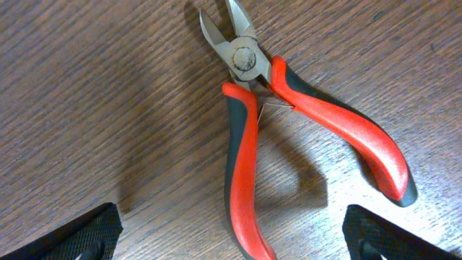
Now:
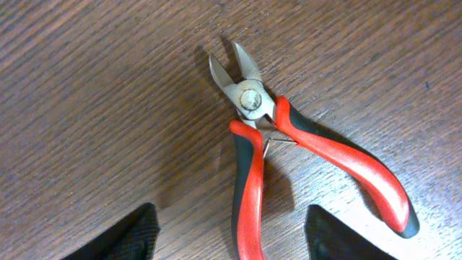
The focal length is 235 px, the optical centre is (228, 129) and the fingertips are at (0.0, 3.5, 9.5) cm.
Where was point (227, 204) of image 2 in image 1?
[219, 173]
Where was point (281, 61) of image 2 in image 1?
[278, 20]
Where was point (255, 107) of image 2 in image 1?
[249, 67]
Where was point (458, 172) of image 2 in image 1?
[458, 141]
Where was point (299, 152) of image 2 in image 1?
[296, 119]
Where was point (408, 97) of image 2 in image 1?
[412, 61]
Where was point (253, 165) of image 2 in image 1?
[246, 129]
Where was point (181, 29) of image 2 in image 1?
out of view
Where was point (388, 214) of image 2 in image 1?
[385, 183]
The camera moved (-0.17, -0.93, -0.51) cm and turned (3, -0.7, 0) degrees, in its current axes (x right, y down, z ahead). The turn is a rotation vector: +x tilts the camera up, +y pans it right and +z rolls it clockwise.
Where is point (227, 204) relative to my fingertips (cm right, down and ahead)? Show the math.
In image 1: (219, 173)
Lens distortion: small
Corrected for the turn = (219, 173) rotated by (-3, 0.7, 0) degrees = (222, 186)
Parallax in y = 186 - 204 = -18 px
Pixels from centre = 186 - 129 = 57 px
Depth = (focal length * move down - pixels from centre * move ahead) / parallax = (235 * (-0.93) - 57 * (-0.51)) / (-18) = (-218.55 - (-29.07)) / (-18) = -189.48 / (-18) = 10.5 cm
Right of the camera = (x - centre x) * depth / focal length = (227 - 228) * 10.5 / 235 = 0.0 cm
Down from the camera = (y - centre y) * depth / focal length = (204 - 129) * 10.5 / 235 = 3.4 cm
Offset = (right, down, depth) - fingertips = (0.0, 3.4, 10.5) - (0.0, 3.5, 9.5) = (0.0, -0.1, 1.0) cm
Between the fingers? maybe
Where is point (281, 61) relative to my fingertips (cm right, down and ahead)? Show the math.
In image 1: (278, 20)
Lens distortion: small
Corrected for the turn = (278, 20) rotated by (-3, 0.7, 0) degrees = (280, 34)
Parallax in y = 34 - 61 = -27 px
Pixels from centre = 34 - 129 = -95 px
Depth = (focal length * move down - pixels from centre * move ahead) / parallax = (235 * (-0.93) - (-95) * (-0.51)) / (-27) = (-218.55 - 48.45) / (-27) = -267 / (-27) = 9.9 cm
Right of the camera = (x - centre x) * depth / focal length = (281 - 228) * 9.9 / 235 = 2.2 cm
Down from the camera = (y - centre y) * depth / focal length = (61 - 129) * 9.9 / 235 = -2.9 cm
Offset = (right, down, depth) - fingertips = (2.2, -2.9, 9.9) - (0.0, 3.5, 9.5) = (2.2, -6.4, 0.4) cm
Between the fingers? no
